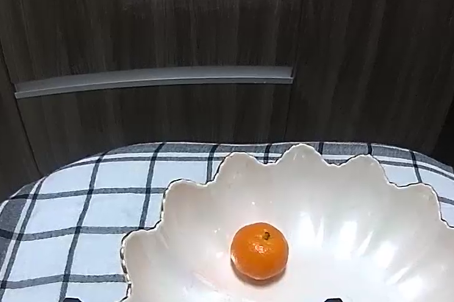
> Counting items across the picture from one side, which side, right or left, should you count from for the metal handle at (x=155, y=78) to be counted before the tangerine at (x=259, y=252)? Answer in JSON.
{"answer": "left"}
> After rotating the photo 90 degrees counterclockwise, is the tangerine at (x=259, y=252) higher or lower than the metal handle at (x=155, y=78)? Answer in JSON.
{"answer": "higher"}
